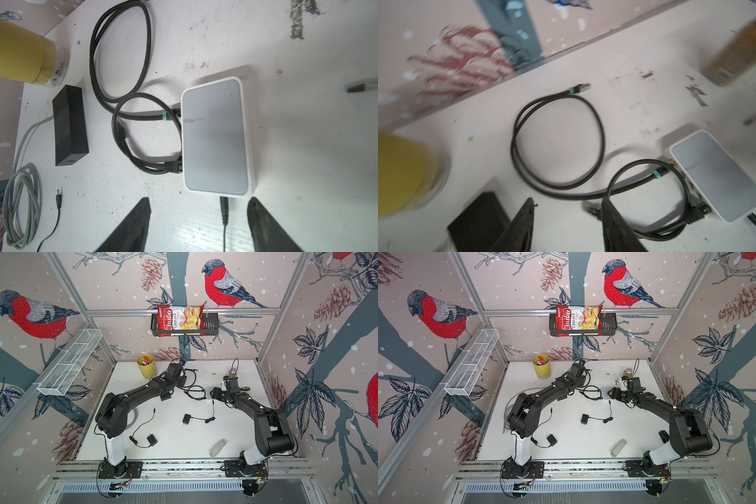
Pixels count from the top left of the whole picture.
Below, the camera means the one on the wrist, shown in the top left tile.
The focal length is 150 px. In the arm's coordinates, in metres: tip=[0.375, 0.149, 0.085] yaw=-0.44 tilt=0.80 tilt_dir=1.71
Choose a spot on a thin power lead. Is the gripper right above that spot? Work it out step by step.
Thin power lead: at (223, 210)
Where the gripper would land: (225, 186)
Offset right in the picture ~ -0.006 m
Offset up in the picture ~ -0.022 m
Picture right, in the arm's axes = (cos(yaw), sin(yaw)) = (cos(-0.44), sin(-0.44)) = (0.905, -0.426)
Picture up, in the arm's axes = (-sin(yaw), cos(yaw)) = (0.426, 0.905)
Move = offset right * picture right + offset up * picture up = -0.006 * (0.905, -0.426) + (-0.022) * (0.426, 0.905) = (-0.015, -0.017) m
Target = tip + move = (0.375, 0.149) + (-0.015, -0.017) = (0.360, 0.132) m
Distance to move = sqrt((-0.015)**2 + (-0.017)**2) = 0.023 m
Lined up (within 0.02 m)? 0.023 >= 0.02, so no
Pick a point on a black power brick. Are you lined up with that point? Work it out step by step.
Black power brick: at (69, 125)
Where the gripper would land: (225, 186)
Offset right in the picture ~ -0.300 m
Offset up in the picture ~ 0.073 m
Picture right, in the arm's axes = (cos(yaw), sin(yaw)) = (cos(-0.44), sin(-0.44)) = (0.905, -0.426)
Picture up, in the arm's axes = (-sin(yaw), cos(yaw)) = (0.426, 0.905)
Move = offset right * picture right + offset up * picture up = -0.300 * (0.905, -0.426) + 0.073 * (0.426, 0.905) = (-0.240, 0.194) m
Target = tip + move = (0.375, 0.149) + (-0.240, 0.194) = (0.135, 0.343) m
Distance to move = sqrt((-0.240)**2 + 0.194**2) = 0.309 m
Lined up (within 0.02 m)? 0.309 >= 0.02, so no
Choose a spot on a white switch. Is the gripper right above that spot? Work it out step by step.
White switch: at (215, 135)
Where the gripper would land: (225, 186)
Offset right in the picture ~ -0.008 m
Offset up in the picture ~ 0.044 m
Picture right, in the arm's axes = (cos(yaw), sin(yaw)) = (cos(-0.44), sin(-0.44)) = (0.905, -0.426)
Picture up, in the arm's axes = (-sin(yaw), cos(yaw)) = (0.426, 0.905)
Move = offset right * picture right + offset up * picture up = -0.008 * (0.905, -0.426) + 0.044 * (0.426, 0.905) = (0.012, 0.043) m
Target = tip + move = (0.375, 0.149) + (0.012, 0.043) = (0.387, 0.192) m
Distance to move = sqrt(0.012**2 + 0.043**2) = 0.045 m
Lined up (within 0.02 m)? 0.045 >= 0.02, so no
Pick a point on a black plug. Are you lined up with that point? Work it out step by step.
Black plug: at (173, 167)
Where the gripper would land: (225, 186)
Offset right in the picture ~ -0.065 m
Offset up in the picture ~ 0.011 m
Picture right, in the arm's axes = (cos(yaw), sin(yaw)) = (cos(-0.44), sin(-0.44)) = (0.905, -0.426)
Picture up, in the arm's axes = (-sin(yaw), cos(yaw)) = (0.426, 0.905)
Move = offset right * picture right + offset up * picture up = -0.065 * (0.905, -0.426) + 0.011 * (0.426, 0.905) = (-0.054, 0.038) m
Target = tip + move = (0.375, 0.149) + (-0.054, 0.038) = (0.321, 0.187) m
Distance to move = sqrt((-0.054)**2 + 0.038**2) = 0.066 m
Lined up (within 0.02 m)? 0.066 >= 0.02, so no
